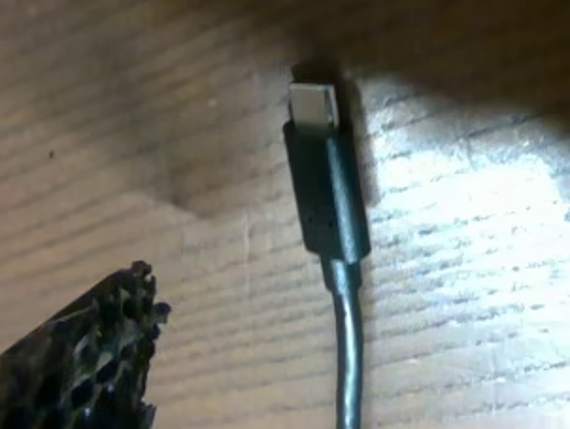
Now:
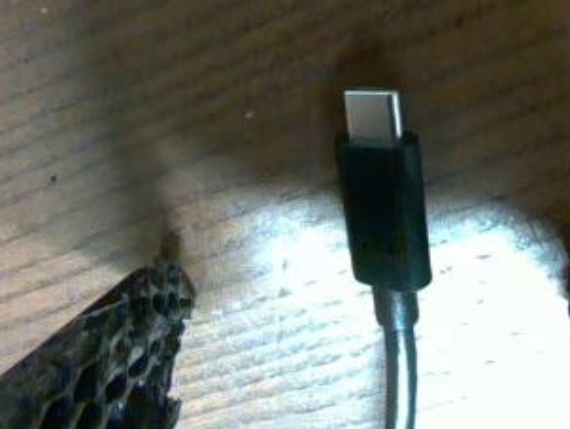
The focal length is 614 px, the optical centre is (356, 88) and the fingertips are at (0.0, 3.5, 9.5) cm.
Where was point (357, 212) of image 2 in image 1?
[302, 191]
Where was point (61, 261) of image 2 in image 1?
[66, 223]
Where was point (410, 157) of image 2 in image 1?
[339, 149]
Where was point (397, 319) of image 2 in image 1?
[341, 284]
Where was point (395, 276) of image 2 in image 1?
[336, 248]
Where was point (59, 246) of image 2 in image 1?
[62, 211]
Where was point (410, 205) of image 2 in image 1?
[346, 187]
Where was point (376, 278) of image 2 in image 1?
[322, 248]
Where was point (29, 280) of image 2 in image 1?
[38, 240]
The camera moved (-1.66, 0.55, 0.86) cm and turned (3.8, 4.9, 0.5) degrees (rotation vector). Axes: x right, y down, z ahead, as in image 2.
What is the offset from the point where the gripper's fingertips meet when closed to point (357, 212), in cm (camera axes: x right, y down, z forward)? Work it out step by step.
Match in image 1: (302, 191)
Lens distortion: small
With the camera's turn undone = (302, 191) rotated by (-3.8, -4.9, -0.5) degrees = (249, 236)
Shift in x = 249 - 357 = -108 px
Pixels from centre = 249 - 356 = -107 px
Depth = (focal length × move right - pixels from centre × move ahead) / shift = (614 × (-1.66) - (-107) × 0.86) / (-108) = (-1019.24 - (-92.02)) / (-108) = -927.22 / (-108) = 8.6 cm
Right of the camera = (x - centre x) × depth / focal length = (357 - 356) × 8.6 / 614 = 0.0 cm
Down from the camera = (y - centre y) × depth / focal length = (212 - 88) × 8.6 / 614 = 1.7 cm
Offset = (right, down, depth) - fingertips = (0.0, 1.7, 8.6) - (0.0, 3.5, 9.5) = (0.0, -1.8, -0.9) cm
Between the fingers? no
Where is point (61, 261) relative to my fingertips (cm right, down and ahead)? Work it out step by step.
Match in image 1: (66, 223)
Lens distortion: small
With the camera's turn undone = (66, 223) rotated by (-3.8, -4.9, -0.5) degrees = (-6, 277)
Shift in x = -6 - 61 = -67 px
Pixels from centre = -6 - 356 = -362 px
Depth = (focal length × move right - pixels from centre × move ahead) / shift = (614 × (-1.66) - (-362) × 0.86) / (-67) = (-1019.24 - (-311.32)) / (-67) = -707.92 / (-67) = 10.6 cm
Right of the camera = (x - centre x) × depth / focal length = (61 - 356) × 10.6 / 614 = -5.1 cm
Down from the camera = (y - centre y) × depth / focal length = (261 - 88) × 10.6 / 614 = 3.0 cm
Offset = (right, down, depth) - fingertips = (-5.1, 3.0, 10.6) - (0.0, 3.5, 9.5) = (-5.1, -0.5, 1.1) cm
Between the fingers? no
